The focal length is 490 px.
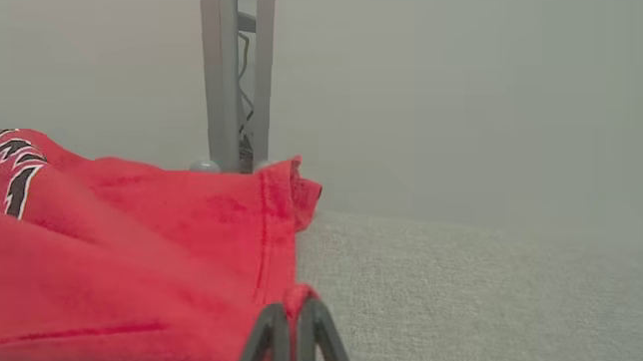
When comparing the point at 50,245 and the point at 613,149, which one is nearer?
the point at 50,245

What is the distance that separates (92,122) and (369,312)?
0.465 m

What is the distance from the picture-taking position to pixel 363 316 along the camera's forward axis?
237 mm

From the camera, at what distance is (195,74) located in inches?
21.49

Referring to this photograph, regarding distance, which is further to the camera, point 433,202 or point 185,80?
point 433,202

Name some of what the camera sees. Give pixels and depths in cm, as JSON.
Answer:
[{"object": "grey metal post", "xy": [222, 23], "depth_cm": 52.0}, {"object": "garment", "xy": [47, 272], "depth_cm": 16.8}]

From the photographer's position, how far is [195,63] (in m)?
0.540

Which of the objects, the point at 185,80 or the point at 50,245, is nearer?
the point at 50,245

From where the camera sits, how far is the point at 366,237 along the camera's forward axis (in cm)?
30.5

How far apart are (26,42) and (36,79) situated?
1.62 inches

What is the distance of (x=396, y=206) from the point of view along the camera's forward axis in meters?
0.636

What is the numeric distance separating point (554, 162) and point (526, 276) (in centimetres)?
34.4

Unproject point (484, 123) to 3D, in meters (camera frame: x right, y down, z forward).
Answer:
(0.179, -0.061, 0.569)

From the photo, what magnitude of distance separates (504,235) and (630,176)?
0.356 metres

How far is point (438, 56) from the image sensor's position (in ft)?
1.746

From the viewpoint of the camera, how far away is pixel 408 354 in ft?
0.717

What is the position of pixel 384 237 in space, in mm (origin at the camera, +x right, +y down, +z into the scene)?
(39, 36, 308)

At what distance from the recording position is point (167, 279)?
170 mm
